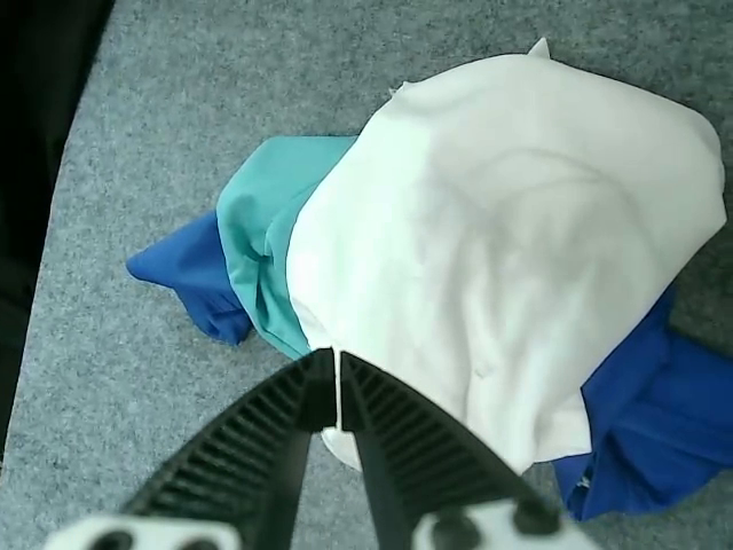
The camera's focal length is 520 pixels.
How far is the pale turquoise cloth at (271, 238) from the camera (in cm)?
30.5
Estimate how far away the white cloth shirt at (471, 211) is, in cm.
24.8
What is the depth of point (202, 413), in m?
0.349
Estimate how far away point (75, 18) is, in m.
0.398
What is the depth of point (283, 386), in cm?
11.3
